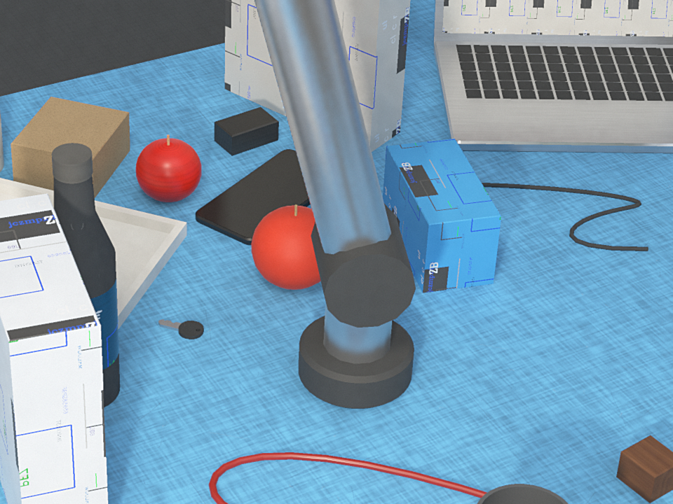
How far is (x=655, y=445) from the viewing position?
141.2cm

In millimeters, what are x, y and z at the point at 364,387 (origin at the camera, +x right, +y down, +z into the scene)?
(23, 110, 1458)

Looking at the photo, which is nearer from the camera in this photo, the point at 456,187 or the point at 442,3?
the point at 456,187

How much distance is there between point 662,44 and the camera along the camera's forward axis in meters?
1.975

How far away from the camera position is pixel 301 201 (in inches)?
67.01

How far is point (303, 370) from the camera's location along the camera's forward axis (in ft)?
4.865

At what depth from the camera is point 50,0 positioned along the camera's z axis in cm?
332.1

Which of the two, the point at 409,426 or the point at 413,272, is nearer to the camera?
the point at 409,426

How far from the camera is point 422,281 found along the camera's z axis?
1603 millimetres

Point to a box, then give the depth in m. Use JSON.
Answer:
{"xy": [442, 215], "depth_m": 1.575}

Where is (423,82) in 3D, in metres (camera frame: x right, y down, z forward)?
(0.092, -0.180, 1.908)

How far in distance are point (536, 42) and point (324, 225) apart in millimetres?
650

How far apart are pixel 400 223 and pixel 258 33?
11.32 inches

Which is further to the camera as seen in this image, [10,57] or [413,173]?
[10,57]

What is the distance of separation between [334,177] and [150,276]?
29.8cm

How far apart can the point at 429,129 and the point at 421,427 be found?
1.504ft

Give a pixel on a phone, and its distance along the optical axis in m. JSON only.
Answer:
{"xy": [256, 197], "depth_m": 1.704}

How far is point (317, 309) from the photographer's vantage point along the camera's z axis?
1582 millimetres

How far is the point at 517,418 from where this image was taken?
58.10 inches
